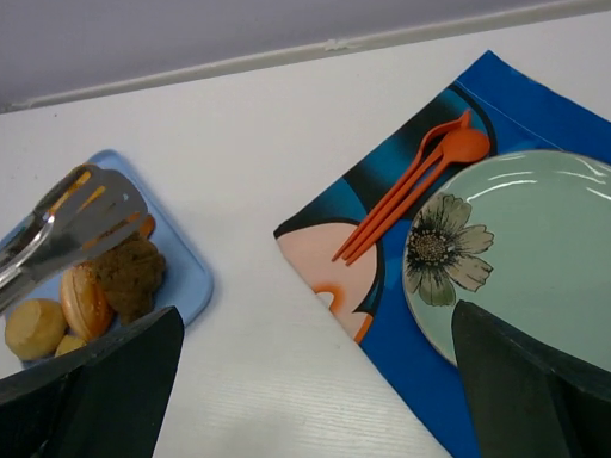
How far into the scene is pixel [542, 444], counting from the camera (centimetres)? 7.8 cm.
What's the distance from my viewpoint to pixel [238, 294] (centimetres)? 45.8 cm.
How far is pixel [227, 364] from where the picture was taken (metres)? 0.427 m.
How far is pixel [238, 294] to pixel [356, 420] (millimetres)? 168 mm.
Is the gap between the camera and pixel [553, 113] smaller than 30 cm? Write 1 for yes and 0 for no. 0
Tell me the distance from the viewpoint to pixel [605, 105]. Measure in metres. 0.400 m.
